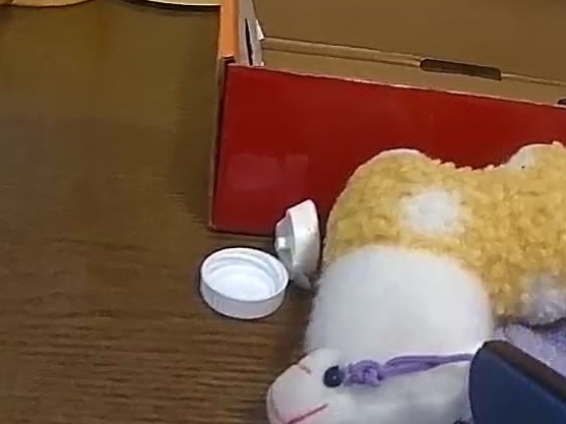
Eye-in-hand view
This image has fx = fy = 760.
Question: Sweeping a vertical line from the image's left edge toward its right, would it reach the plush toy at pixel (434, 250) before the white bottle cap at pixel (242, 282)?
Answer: no

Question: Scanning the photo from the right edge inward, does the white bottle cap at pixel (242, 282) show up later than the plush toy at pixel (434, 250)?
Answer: yes

